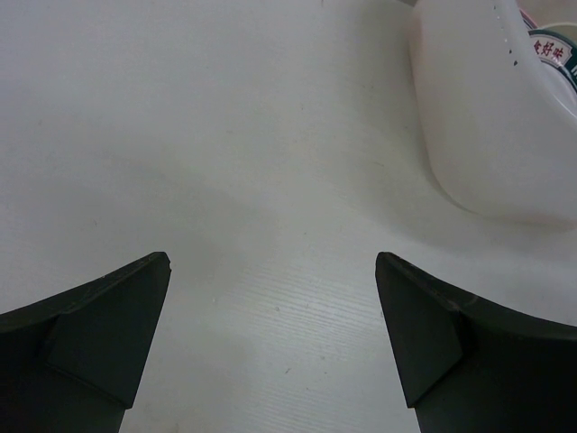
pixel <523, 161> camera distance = 272 millimetres
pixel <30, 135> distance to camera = 274 millimetres
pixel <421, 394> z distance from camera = 101 millimetres
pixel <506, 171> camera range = 292 millimetres
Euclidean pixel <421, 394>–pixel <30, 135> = 320 millimetres
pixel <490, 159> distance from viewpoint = 300 millimetres
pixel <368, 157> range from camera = 353 millimetres
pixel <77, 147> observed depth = 280 millimetres
